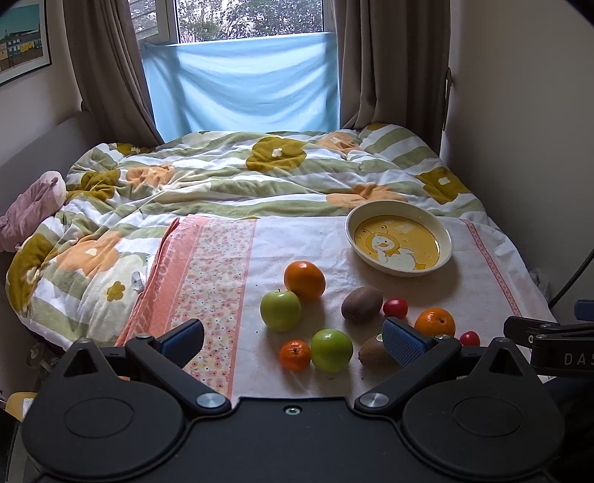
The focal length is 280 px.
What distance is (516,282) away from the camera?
387 mm

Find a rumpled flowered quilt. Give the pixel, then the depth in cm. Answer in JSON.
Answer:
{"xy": [241, 175], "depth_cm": 106.4}

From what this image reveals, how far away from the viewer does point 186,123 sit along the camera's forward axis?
1.52 metres

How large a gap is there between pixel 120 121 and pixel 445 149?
1945 mm

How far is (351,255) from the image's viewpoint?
18.66 inches

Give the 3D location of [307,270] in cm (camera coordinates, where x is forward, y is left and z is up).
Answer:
(37.9, -2.0, -1.7)

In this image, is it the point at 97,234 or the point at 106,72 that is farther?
the point at 106,72

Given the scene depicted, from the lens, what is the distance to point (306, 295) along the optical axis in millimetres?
381

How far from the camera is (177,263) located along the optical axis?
475mm

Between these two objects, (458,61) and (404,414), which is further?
(458,61)

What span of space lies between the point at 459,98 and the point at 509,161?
1.647 feet

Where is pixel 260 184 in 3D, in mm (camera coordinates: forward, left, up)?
(982, 117, 267)

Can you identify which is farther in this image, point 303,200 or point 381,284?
point 303,200

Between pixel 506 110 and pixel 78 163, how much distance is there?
2.01m

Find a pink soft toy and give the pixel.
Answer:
(33,208)

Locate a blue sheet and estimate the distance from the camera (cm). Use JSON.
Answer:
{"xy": [241, 86], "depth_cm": 139.1}

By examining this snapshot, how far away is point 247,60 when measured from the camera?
4.211 ft

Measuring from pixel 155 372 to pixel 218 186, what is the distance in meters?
0.98

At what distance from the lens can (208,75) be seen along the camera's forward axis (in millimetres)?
1331

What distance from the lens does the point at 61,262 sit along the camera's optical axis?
0.67 m
